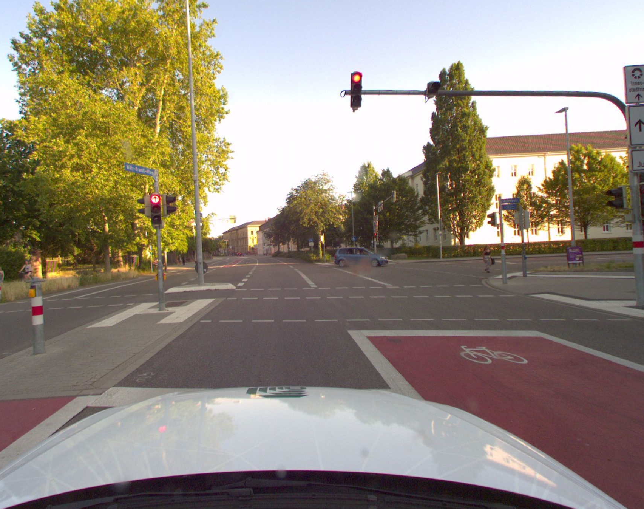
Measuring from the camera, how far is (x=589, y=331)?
745 centimetres

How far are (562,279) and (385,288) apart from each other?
25.4ft

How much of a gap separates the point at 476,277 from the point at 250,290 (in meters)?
11.8

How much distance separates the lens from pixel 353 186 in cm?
5706

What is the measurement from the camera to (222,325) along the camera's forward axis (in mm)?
7477

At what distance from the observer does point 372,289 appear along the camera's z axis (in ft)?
47.7

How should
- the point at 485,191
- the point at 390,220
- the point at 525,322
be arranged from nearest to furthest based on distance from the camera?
the point at 525,322 < the point at 485,191 < the point at 390,220

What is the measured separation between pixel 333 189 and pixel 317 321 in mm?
36370

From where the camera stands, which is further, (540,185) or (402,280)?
(540,185)

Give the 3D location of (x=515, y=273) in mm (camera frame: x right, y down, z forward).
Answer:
(10245, 975, 21585)

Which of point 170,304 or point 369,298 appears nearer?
point 170,304

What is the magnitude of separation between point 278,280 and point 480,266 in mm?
15079

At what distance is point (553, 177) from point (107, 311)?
51.6m

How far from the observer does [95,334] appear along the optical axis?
675 cm

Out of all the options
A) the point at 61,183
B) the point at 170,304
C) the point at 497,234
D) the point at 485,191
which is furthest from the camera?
the point at 497,234

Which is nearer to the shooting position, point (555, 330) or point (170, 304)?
point (555, 330)

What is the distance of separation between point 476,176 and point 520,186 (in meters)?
7.73

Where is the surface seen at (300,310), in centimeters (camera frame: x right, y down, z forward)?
(-63, 141, 948)

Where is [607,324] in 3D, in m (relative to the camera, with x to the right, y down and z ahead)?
(5.56, 1.35, 8.19)

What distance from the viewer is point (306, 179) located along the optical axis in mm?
51769

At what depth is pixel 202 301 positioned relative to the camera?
1115 cm

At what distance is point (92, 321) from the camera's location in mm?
8528

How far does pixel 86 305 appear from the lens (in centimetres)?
1200
